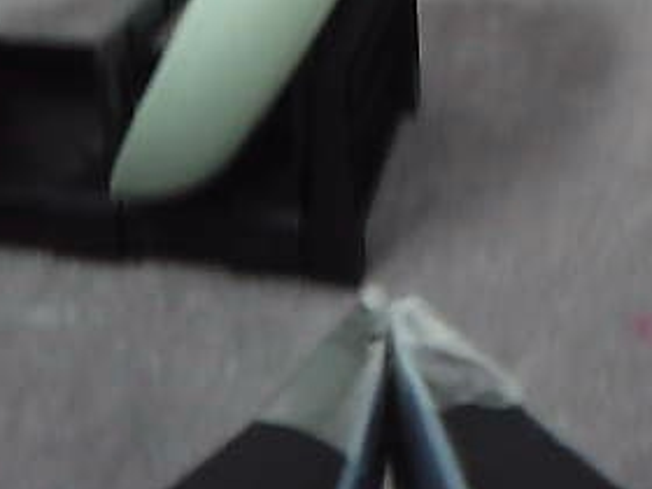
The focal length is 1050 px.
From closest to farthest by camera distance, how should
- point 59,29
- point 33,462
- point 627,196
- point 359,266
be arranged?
point 33,462 < point 359,266 < point 627,196 < point 59,29

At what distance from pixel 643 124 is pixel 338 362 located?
1.008 feet

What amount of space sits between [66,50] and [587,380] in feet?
0.84

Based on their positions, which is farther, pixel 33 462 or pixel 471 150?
pixel 471 150

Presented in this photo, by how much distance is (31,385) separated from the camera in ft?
1.01

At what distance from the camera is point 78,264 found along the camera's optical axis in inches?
13.77

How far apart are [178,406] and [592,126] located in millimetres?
190

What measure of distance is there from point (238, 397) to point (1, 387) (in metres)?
0.07

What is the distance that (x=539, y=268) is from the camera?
33.0cm

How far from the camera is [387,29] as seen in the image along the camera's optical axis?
1.127 ft

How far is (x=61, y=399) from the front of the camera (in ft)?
1.00

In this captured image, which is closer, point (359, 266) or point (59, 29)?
point (359, 266)

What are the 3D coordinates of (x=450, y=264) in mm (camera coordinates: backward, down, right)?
(-335, 6, 40)

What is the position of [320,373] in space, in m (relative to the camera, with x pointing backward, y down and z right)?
(-0.109, 0.013, -0.001)

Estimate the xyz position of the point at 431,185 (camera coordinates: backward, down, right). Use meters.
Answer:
(-0.369, -0.021, 0.037)

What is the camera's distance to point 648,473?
0.27 m

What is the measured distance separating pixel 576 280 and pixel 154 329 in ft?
0.42

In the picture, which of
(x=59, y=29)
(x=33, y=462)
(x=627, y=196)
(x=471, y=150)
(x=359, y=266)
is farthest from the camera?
(x=59, y=29)

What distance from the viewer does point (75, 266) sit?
0.35 metres

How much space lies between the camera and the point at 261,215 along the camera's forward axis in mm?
326

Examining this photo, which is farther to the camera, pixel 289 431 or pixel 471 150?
pixel 471 150

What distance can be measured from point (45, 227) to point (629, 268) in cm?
18.7

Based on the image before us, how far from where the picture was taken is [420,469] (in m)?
0.10
